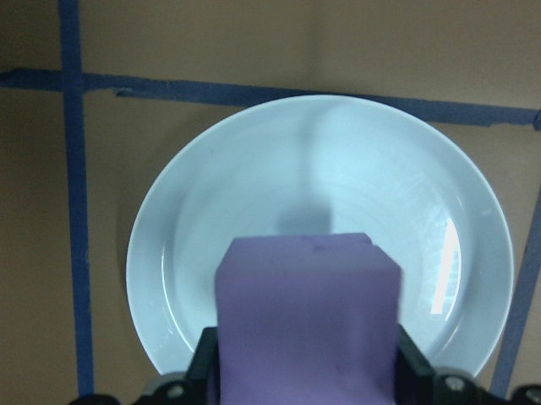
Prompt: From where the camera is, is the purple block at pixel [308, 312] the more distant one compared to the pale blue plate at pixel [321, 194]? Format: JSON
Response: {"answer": false}

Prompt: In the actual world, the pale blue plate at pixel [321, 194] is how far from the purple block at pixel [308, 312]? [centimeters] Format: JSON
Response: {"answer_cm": 8.6}

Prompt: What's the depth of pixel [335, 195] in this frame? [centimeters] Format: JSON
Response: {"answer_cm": 20.5}

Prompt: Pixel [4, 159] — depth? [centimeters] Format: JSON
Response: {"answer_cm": 20.7}

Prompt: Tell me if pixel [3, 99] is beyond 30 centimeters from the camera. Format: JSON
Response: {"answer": false}

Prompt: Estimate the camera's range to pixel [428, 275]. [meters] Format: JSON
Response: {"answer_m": 0.213}

